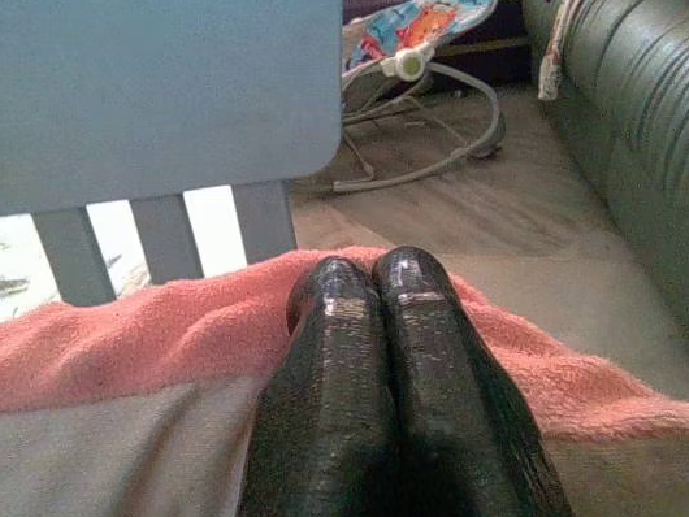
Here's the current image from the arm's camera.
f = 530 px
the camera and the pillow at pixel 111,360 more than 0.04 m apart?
yes
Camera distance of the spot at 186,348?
0.107 m
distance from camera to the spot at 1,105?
0.429 m
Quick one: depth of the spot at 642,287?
0.942 m
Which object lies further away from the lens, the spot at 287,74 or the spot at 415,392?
the spot at 287,74
